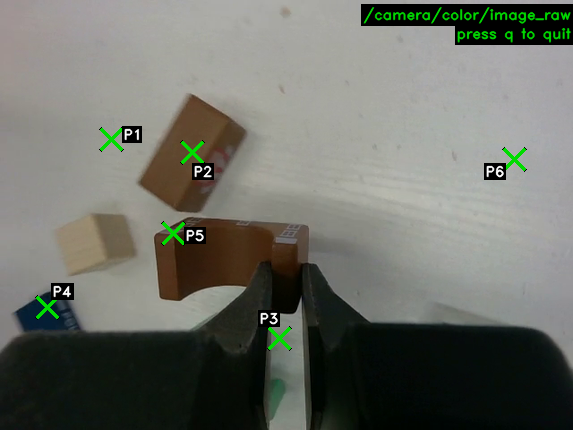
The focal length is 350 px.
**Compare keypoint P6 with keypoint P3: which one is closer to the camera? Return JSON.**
{"result": "keypoint P6"}

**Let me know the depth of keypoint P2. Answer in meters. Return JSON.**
{"result_m": 0.19}

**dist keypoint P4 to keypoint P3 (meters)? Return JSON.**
{"result_m": 0.15}

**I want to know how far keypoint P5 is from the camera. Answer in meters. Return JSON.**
{"result_m": 0.14}

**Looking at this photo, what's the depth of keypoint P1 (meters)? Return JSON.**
{"result_m": 0.23}

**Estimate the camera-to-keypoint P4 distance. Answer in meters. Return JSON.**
{"result_m": 0.23}

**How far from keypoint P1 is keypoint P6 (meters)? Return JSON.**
{"result_m": 0.24}

